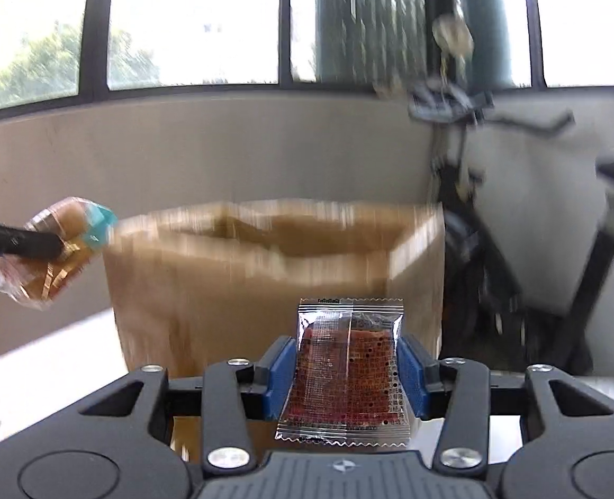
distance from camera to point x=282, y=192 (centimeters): 136
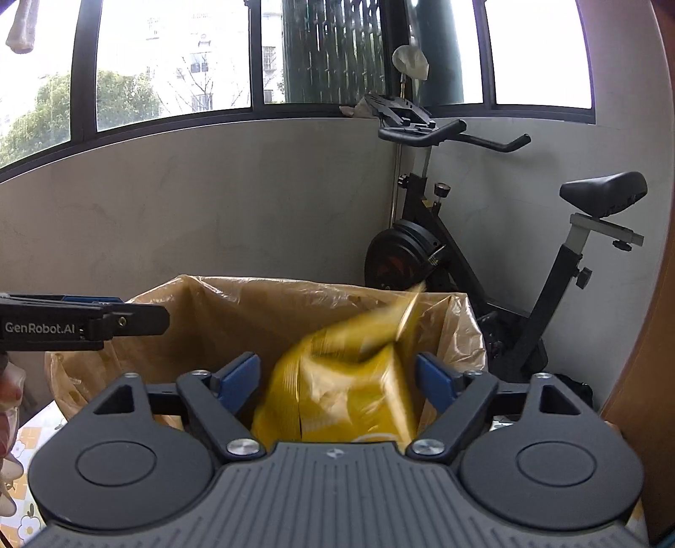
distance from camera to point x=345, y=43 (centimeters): 127
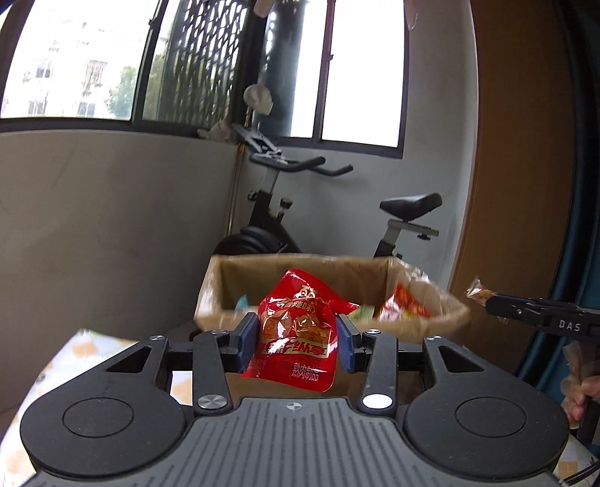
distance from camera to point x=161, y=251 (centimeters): 118
